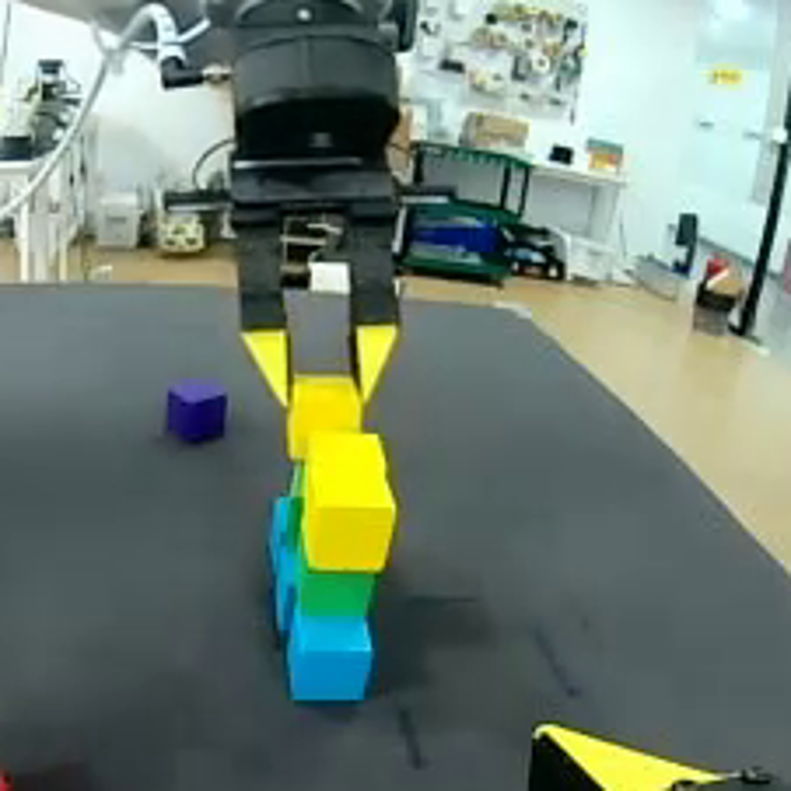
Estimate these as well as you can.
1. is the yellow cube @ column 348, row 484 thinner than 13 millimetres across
No
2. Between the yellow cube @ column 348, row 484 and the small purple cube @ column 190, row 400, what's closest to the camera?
The yellow cube
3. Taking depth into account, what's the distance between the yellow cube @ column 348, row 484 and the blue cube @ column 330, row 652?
~67 millimetres
